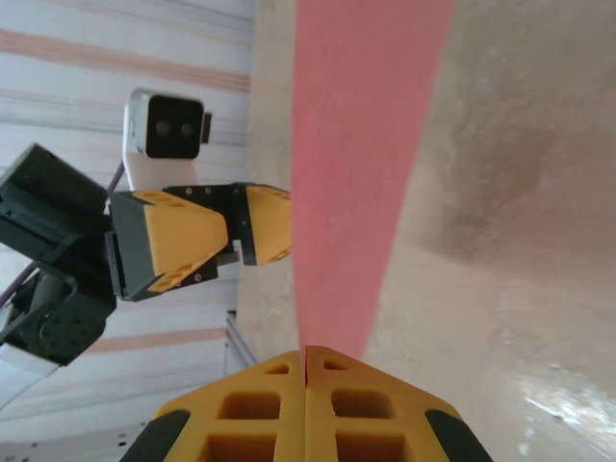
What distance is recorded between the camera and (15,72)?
22.58 inches

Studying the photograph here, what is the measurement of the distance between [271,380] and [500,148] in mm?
227

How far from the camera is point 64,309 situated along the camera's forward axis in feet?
0.957

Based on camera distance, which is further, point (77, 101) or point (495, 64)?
point (77, 101)

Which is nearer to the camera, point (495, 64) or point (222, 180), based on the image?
point (495, 64)

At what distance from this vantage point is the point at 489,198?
0.248 meters

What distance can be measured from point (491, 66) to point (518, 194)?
87 millimetres

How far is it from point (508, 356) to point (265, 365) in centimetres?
21.2

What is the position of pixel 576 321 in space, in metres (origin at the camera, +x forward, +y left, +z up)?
(0.201, -0.144, -0.050)

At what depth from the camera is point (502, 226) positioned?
0.785ft

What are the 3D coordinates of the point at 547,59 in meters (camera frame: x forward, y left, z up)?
(0.214, -0.137, 0.096)

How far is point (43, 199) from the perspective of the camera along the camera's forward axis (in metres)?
0.259

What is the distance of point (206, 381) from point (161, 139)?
2.351ft

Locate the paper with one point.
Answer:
(361,164)

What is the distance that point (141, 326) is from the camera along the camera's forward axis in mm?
745

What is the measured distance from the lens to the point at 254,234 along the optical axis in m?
0.279

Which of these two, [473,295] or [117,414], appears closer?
[473,295]

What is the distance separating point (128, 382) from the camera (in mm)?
757
